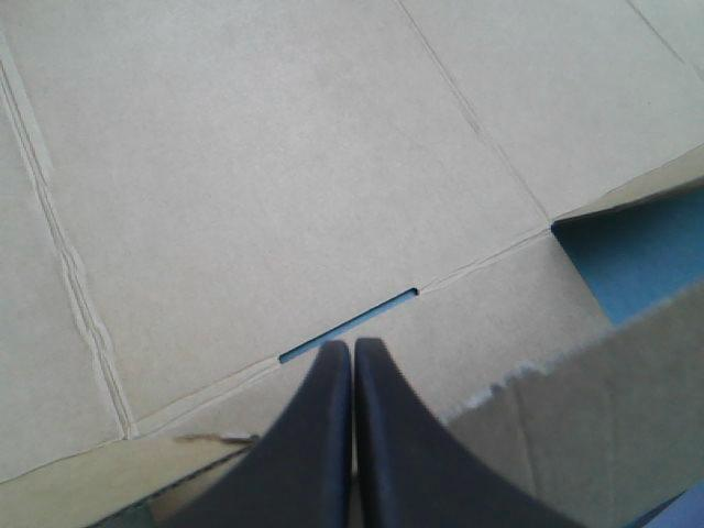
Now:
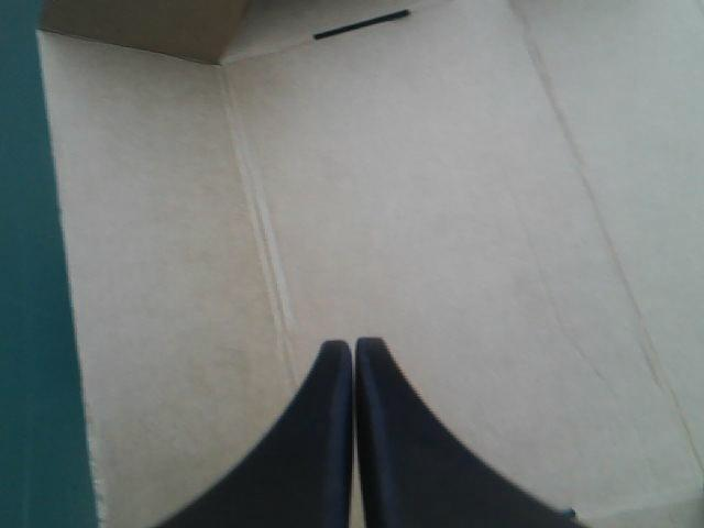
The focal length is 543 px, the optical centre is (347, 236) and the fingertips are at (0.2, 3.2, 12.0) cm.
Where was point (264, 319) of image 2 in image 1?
[11, 168]
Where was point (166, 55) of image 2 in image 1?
out of view
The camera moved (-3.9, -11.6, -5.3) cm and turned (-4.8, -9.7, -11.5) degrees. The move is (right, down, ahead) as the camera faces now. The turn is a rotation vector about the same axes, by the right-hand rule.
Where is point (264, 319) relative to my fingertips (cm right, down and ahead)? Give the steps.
Match in image 1: (11, 168)
Lens distortion: small
With the camera's turn undone = (11, 168) rotated by (4.8, 9.7, 11.5) degrees = (145, 76)
Disparity in y = 76 - 319 = -243 px
Pixels from centre = 76 - 236 = -160 px
Depth = (focal length × move down - pixels from centre × move ahead) / disparity = (543 × (-11.6) - (-160) × (-5.3)) / (-243) = (-6298.8 - 848) / (-243) = -7146.8 / (-243) = 29.4 cm
Right of the camera = (x - centre x) × depth / focal length = (264 - 347) × 29.4 / 543 = -4.5 cm
Down from the camera = (y - centre y) × depth / focal length = (319 - 236) × 29.4 / 543 = 4.5 cm
From the fingertips = (right, down, depth) - fingertips = (-4.5, 4.5, 29.4) - (0.2, 3.2, 12.0) = (-4.7, 1.3, 17.4) cm
Between the fingers? no
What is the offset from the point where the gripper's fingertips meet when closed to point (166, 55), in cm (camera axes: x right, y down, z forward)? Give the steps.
Match in image 1: out of view, so can't triangulate
Estimated depth ≈ 31.2 cm
Right of the camera = (x - centre x) × depth / focal length = (166 - 347) × 31.2 / 543 = -10.4 cm
Down from the camera = (y - centre y) × depth / focal length = (55 - 236) × 31.2 / 543 = -10.4 cm
From the fingertips = (right, down, depth) - fingertips = (-10.4, -10.4, 31.2) - (0.2, 3.2, 12.0) = (-10.6, -13.6, 19.2) cm
Between the fingers? no
